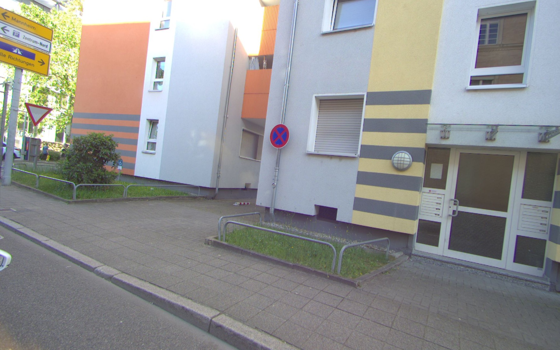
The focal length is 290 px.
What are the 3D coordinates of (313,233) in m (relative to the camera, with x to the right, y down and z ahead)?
(0.77, 1.14, 6.74)

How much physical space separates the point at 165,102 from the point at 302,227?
9.46 metres

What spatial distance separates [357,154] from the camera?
21.8 feet

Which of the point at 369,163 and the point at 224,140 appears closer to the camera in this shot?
the point at 369,163

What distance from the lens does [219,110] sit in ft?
38.8

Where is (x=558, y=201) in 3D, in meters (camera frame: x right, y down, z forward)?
(4.68, 0.30, 4.85)

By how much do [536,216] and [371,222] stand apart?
2.82 metres

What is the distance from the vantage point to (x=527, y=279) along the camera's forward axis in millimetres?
4857

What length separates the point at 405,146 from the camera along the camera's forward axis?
585 centimetres

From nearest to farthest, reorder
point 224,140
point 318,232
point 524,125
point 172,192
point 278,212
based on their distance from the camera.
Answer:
point 524,125 → point 318,232 → point 278,212 → point 172,192 → point 224,140

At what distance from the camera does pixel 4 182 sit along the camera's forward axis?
1024 cm

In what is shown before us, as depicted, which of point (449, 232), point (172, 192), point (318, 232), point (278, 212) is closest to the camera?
point (449, 232)

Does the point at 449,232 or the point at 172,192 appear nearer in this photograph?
the point at 449,232

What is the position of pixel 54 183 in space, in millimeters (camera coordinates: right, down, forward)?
(-7669, 10, 9726)

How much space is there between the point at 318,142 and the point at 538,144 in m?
4.09

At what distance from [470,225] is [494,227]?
1.27ft

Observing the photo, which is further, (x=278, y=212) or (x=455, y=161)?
(x=278, y=212)

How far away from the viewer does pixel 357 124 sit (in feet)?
21.8

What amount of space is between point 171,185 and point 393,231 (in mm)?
10155

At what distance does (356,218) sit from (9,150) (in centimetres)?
2869

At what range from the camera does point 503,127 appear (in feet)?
16.7

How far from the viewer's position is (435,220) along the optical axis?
5899mm

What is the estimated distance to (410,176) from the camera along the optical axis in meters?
5.76
